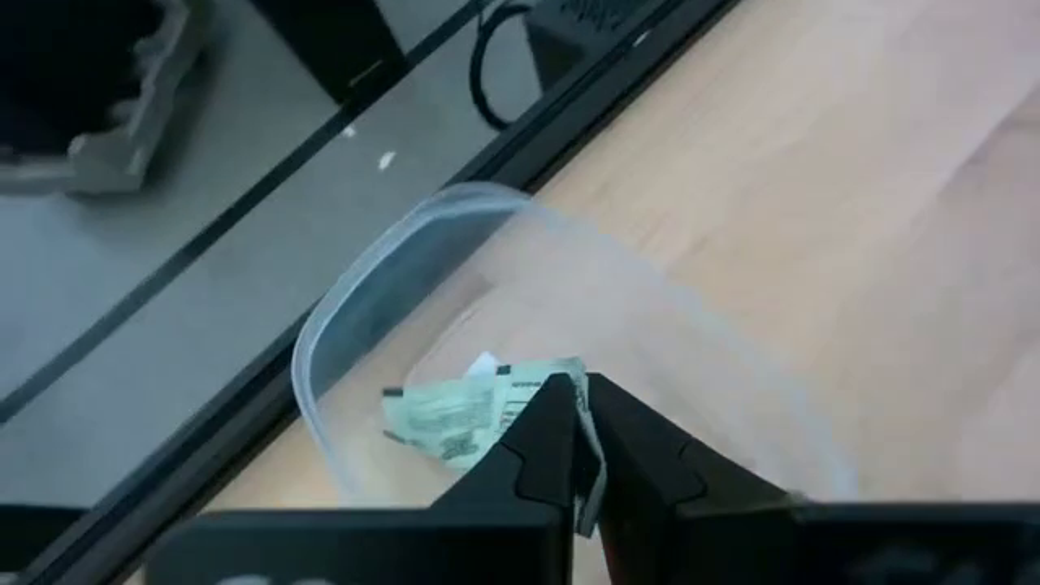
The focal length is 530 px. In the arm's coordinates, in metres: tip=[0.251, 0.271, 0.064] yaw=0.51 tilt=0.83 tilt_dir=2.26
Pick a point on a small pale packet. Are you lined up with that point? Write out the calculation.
Small pale packet: pixel (593, 481)
Spot straight below the gripper: (597, 450)
Error right in the picture ≈ 0.004 m
Error up in the picture ≈ -0.019 m
Picture right, in the arm's axes = (cos(yaw), sin(yaw)) = (cos(0.51), sin(0.51)) = (0.873, 0.488)
Picture up, in the arm's axes = (-sin(yaw), cos(yaw)) = (-0.488, 0.873)
Move = error right × picture right + error up × picture up = 0.004 × (0.873, 0.488) + (-0.019) × (-0.488, 0.873) = (0.013, -0.015) m
New position = tip + move = (0.251, 0.271) + (0.013, -0.015) = (0.264, 0.256) m
Distance to move = √(0.013² + (-0.015)²) = 0.01985 m
Lined up (within 0.02 m)? 0.01985 < 0.02, so yes
